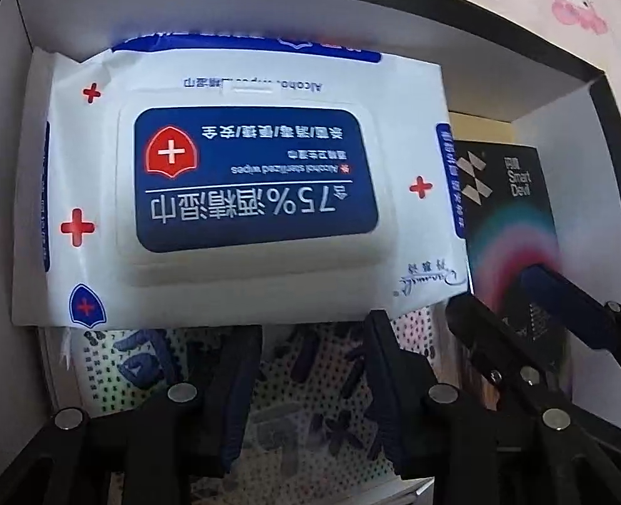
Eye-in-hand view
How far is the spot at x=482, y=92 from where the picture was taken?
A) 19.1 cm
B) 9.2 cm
A

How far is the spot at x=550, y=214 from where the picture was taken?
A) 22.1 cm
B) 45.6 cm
A

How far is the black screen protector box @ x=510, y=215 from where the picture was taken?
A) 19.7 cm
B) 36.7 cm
A

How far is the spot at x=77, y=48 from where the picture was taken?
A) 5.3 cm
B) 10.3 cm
B

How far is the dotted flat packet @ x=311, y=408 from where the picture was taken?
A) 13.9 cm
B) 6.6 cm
A

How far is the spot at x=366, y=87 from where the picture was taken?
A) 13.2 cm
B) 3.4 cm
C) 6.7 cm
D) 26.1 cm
A

